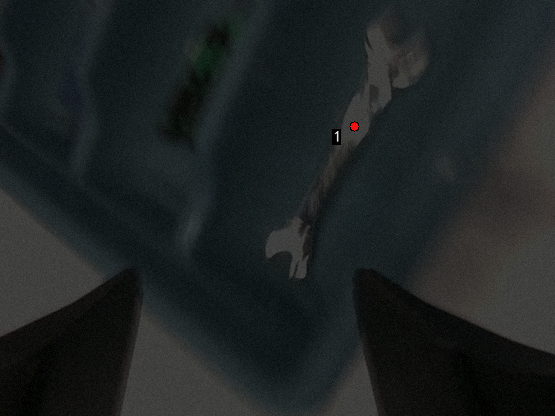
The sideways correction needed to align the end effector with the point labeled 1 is 6.8 centimeters right.
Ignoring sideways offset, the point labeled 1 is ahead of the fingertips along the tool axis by 14.8 centimeters.
